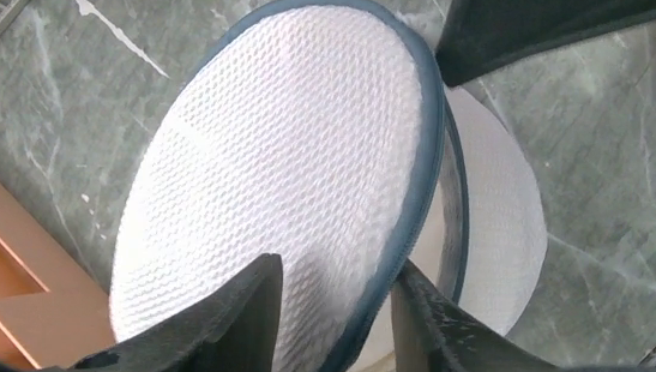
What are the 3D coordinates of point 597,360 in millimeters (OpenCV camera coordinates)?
(149, 96, 273)

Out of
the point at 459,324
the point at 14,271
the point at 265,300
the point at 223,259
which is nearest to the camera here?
the point at 459,324

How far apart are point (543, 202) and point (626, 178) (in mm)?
46

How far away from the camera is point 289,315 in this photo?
0.485ft

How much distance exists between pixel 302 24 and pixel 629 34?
20.5 cm

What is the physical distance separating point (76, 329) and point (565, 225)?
0.940ft

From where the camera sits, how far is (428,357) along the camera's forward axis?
7.7 cm

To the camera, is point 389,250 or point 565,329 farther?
point 565,329

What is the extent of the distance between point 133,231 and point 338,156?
0.086m

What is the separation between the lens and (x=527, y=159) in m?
0.290

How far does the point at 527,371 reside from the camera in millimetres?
67

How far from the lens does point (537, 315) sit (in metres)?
0.283

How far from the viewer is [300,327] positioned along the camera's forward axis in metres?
0.144

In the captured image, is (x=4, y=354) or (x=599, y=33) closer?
(x=599, y=33)

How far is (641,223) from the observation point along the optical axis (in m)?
0.272

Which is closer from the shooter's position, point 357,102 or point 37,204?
point 357,102

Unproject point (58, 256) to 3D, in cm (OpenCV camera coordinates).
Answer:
(-18.1, 4.7, 35.5)

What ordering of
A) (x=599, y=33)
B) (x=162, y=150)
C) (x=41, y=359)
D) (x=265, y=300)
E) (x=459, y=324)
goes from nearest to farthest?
(x=459, y=324) < (x=265, y=300) < (x=599, y=33) < (x=162, y=150) < (x=41, y=359)

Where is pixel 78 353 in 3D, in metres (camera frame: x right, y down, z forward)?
(-0.136, 0.092, 0.287)

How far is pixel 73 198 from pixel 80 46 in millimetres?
107

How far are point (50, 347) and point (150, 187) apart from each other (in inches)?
5.63

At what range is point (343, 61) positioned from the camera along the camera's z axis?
167mm

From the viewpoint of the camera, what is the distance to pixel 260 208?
0.544 feet
